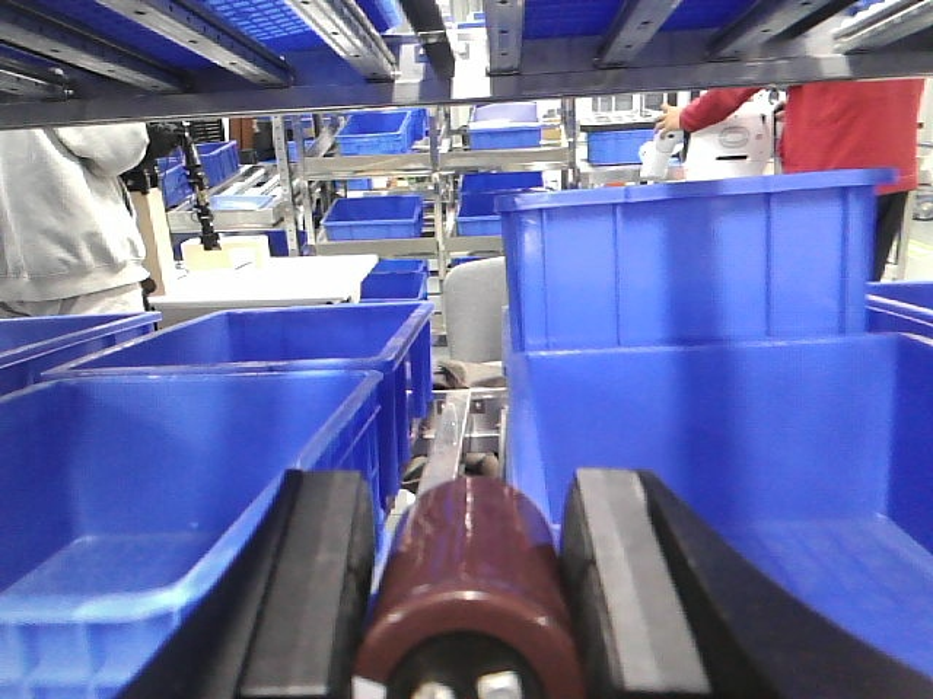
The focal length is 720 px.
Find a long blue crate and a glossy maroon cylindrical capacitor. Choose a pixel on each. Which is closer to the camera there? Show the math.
Long blue crate: at (744, 258), depth: about 62.3 cm
Glossy maroon cylindrical capacitor: at (471, 568), depth: about 10.0 cm
Comparison: 10.0 < 62.3
Closer: glossy maroon cylindrical capacitor
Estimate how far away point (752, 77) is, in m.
0.905
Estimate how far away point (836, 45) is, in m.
0.901
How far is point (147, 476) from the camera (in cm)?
68.6
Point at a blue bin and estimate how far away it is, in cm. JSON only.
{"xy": [140, 479], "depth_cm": 68.7}
